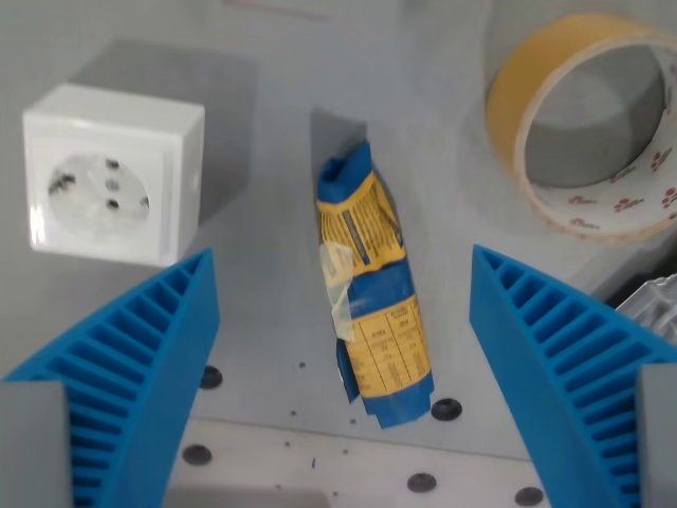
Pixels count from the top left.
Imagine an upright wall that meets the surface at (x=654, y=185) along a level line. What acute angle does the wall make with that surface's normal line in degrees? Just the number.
90
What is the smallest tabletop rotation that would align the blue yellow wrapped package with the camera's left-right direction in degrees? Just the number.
77
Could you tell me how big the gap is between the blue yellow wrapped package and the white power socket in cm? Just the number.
5.3
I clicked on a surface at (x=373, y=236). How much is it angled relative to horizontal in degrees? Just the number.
30
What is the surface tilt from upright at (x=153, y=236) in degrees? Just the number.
82
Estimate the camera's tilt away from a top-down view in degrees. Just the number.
28
